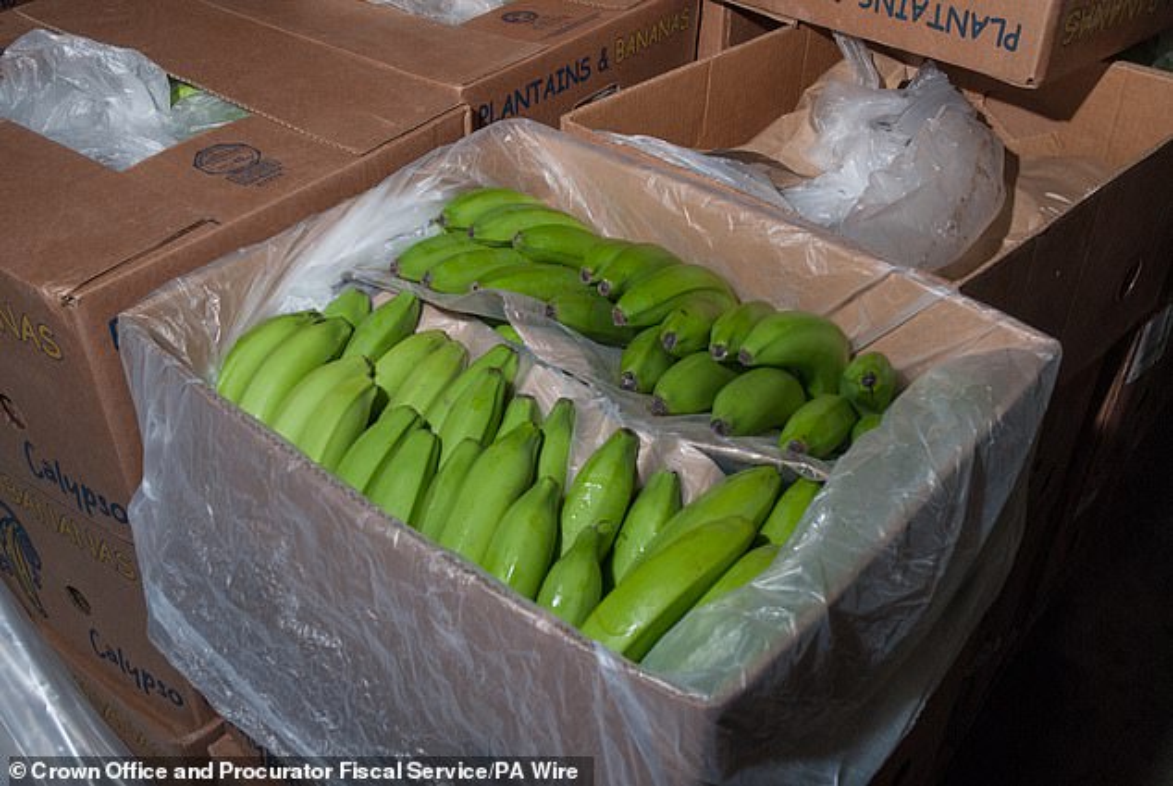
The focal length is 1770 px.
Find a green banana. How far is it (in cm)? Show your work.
Pixel: (666, 587)
Edge pixels: (600, 642), (748, 522)
Size in pixels = sqrt((748 - 600)^2 + (642 - 522)^2) = 191 px
Physical size: about 11.8 cm
Distance = focal length * physical size / size in pixels = 1770 * 11.8 / 191 = 109.4 cm
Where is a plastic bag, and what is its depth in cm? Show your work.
Pixel: (901, 167)
Edge pixels: (818, 97), (981, 232)
Size in pixels = sqrt((981 - 818)^2 + (232 - 97)^2) = 212 px
Physical size: about 18.5 cm
Distance = focal length * physical size / size in pixels = 1770 * 18.5 / 212 = 154.5 cm
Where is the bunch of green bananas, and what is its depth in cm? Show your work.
Pixel: (506, 468)
Edge pixels: (239, 341), (739, 585)
Size in pixels = sqrt((739 - 239)^2 + (585 - 341)^2) = 556 px
Physical size: about 37.9 cm
Distance = focal length * physical size / size in pixels = 1770 * 37.9 / 556 = 120.7 cm
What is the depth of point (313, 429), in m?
1.241
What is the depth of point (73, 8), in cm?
161.5
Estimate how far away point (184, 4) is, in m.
1.624
